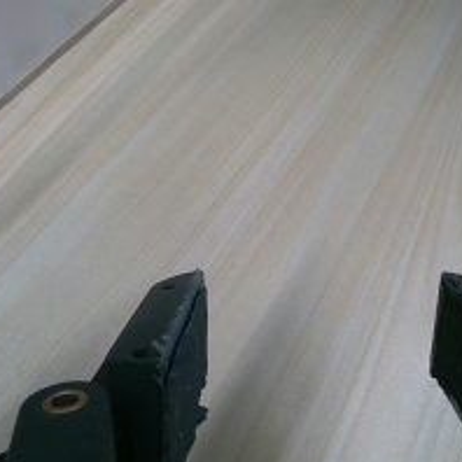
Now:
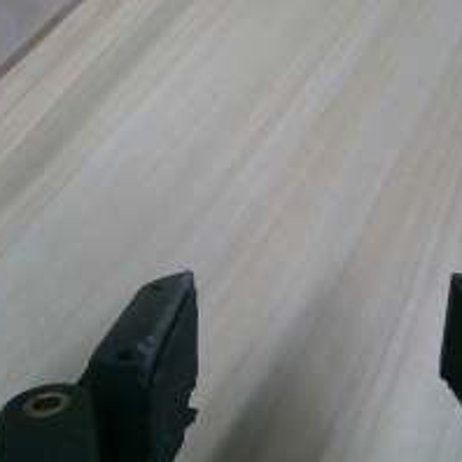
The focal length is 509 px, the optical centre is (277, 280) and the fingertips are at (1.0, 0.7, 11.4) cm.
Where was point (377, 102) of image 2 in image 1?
[349, 146]
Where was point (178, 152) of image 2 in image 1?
[162, 189]
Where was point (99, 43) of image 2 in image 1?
[89, 83]
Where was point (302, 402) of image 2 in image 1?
[284, 410]
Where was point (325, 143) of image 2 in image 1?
[301, 183]
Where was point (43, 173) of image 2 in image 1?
[32, 207]
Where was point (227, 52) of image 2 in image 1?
[210, 96]
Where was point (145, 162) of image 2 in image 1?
[131, 197]
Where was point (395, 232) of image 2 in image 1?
[365, 267]
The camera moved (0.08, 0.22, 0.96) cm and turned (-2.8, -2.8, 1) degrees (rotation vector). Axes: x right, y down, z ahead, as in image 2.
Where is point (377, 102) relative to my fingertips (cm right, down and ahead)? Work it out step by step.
In image 1: (349, 146)
Lens distortion: small
With the camera's turn undone = (349, 146) rotated by (2.8, 2.8, -1) degrees = (373, 116)
Shift in y = 116 - 102 = 14 px
Pixels from centre = 116 - 280 = -164 px
Depth = (focal length * move down - pixels from centre * move ahead) / shift = (509 * 0.22 - (-164) * 0.96) / 14 = (111.98 - (-157.44)) / 14 = 269.42 / 14 = 19.2 cm
Right of the camera = (x - centre x) * depth / focal length = (377 - 277) * 19.2 / 509 = 3.8 cm
Down from the camera = (y - centre y) * depth / focal length = (102 - 280) * 19.2 / 509 = -6.7 cm
From the fingertips = (right, down, depth) - fingertips = (3.8, -6.7, 19.2) - (1.0, 0.7, 11.4) = (2.8, -7.4, 7.8) cm
If I closed now, would that point be between the fingertips? no
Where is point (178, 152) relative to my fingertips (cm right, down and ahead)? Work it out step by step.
In image 1: (162, 189)
Lens distortion: small
With the camera's turn undone = (162, 189) rotated by (2.8, 2.8, -1) degrees = (185, 166)
Shift in y = 166 - 152 = 14 px
Pixels from centre = 166 - 280 = -114 px
Depth = (focal length * move down - pixels from centre * move ahead) / shift = (509 * 0.22 - (-114) * 0.96) / 14 = (111.98 - (-109.44)) / 14 = 221.42 / 14 = 15.8 cm
Right of the camera = (x - centre x) * depth / focal length = (178 - 277) * 15.8 / 509 = -3.1 cm
Down from the camera = (y - centre y) * depth / focal length = (152 - 280) * 15.8 / 509 = -4.0 cm
From the fingertips = (right, down, depth) - fingertips = (-3.1, -4.0, 15.8) - (1.0, 0.7, 11.4) = (-4.1, -4.7, 4.4) cm
If I closed now, would that point be between the fingertips? no
